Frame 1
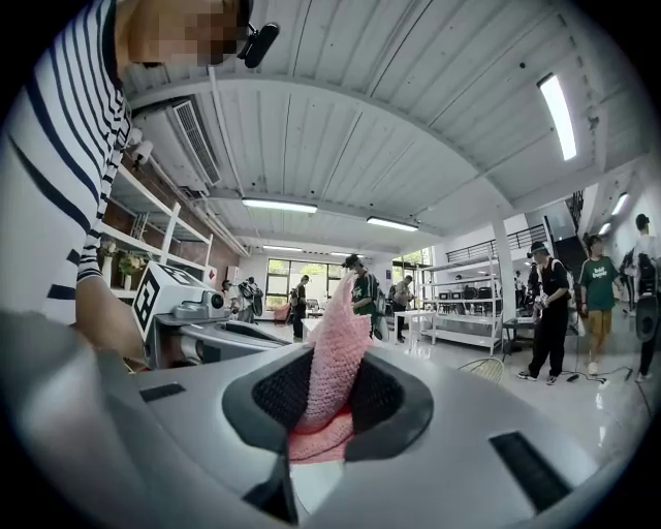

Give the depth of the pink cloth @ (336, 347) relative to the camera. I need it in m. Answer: 0.09 metres
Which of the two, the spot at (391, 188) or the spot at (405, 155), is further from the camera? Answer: The spot at (391, 188)
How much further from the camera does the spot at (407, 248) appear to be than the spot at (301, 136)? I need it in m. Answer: 3.13 metres
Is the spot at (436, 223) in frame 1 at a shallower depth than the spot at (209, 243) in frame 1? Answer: No
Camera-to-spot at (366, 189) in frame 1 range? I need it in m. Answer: 2.38 metres
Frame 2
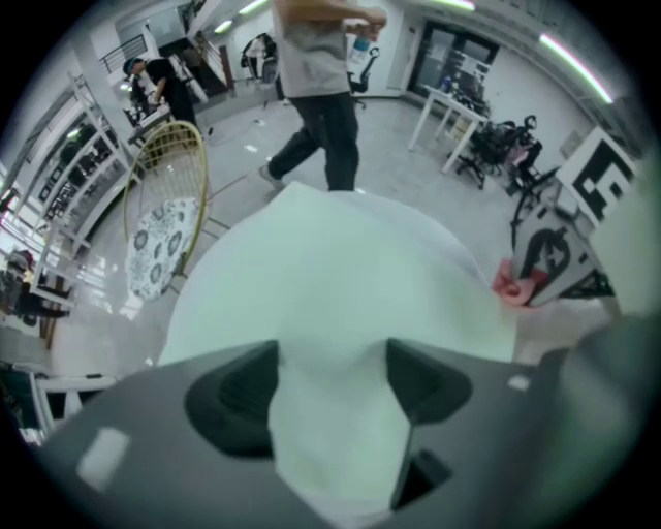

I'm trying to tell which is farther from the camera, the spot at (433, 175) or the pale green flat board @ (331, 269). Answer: The spot at (433, 175)
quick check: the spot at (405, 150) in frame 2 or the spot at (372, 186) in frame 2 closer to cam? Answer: The spot at (372, 186) in frame 2
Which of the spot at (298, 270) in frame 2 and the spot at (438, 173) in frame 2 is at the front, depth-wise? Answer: The spot at (298, 270) in frame 2
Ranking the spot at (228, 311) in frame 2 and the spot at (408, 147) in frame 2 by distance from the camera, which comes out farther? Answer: The spot at (408, 147) in frame 2
